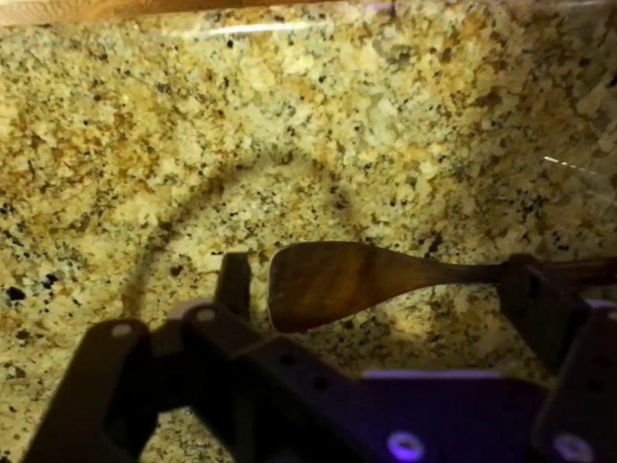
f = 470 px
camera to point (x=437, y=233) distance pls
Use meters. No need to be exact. Roughly 0.38 meters.
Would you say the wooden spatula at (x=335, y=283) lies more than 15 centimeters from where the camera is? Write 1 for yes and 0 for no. 1
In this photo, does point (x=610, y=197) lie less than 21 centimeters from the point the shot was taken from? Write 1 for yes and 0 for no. 0
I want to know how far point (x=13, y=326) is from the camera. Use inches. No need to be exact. Roughly 14 inches.
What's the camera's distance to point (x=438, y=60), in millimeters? Roughly 339 millimeters.
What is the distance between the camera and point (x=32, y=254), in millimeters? Roughly 341 millimeters.
